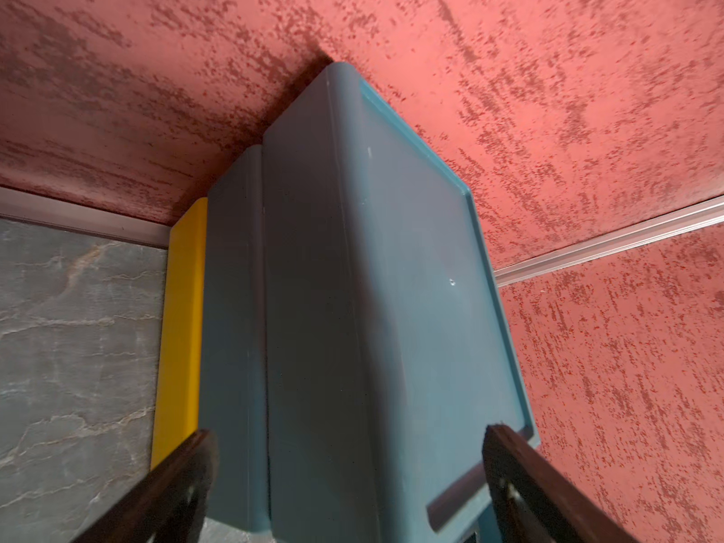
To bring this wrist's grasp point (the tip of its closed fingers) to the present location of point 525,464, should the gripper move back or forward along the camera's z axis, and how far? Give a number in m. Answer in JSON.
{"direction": "back", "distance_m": 0.018}

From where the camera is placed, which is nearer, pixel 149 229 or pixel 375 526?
pixel 375 526

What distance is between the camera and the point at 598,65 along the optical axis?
0.216m

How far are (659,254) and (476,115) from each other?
583 mm

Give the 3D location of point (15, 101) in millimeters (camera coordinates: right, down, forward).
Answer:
(-199, -91, 166)

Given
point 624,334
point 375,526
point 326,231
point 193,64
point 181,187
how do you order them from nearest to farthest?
point 375,526, point 326,231, point 193,64, point 181,187, point 624,334

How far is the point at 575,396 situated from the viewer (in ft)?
2.086

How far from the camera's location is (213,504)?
6.28 inches

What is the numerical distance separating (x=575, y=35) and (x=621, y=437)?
0.678m

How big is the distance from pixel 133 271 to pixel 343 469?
0.244 meters

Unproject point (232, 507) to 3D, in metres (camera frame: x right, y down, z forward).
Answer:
(-0.064, 0.108, 0.147)

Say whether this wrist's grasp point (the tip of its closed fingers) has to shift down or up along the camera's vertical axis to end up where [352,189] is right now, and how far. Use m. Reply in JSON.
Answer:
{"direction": "up", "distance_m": 0.083}

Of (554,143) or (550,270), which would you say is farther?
(550,270)

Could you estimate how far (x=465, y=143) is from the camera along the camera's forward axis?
27.1cm

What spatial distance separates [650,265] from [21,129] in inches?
33.99

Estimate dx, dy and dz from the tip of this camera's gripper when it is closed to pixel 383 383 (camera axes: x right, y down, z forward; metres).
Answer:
(0.011, -0.012, 0.015)

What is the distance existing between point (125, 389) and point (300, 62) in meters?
0.251

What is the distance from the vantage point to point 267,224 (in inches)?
6.81

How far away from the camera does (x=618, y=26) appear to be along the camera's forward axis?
0.190 metres

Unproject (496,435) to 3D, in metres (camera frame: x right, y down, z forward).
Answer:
(0.039, 0.045, 0.090)

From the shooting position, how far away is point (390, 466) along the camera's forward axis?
10.3cm

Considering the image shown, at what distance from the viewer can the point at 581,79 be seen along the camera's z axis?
22.5 centimetres

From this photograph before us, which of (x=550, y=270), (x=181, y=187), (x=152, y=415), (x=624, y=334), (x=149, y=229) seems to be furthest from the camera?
(x=550, y=270)

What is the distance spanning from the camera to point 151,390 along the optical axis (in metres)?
0.240

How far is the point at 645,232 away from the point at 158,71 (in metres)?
0.764

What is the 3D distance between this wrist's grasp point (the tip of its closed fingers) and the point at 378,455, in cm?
1.5

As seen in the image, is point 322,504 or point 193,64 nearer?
point 322,504
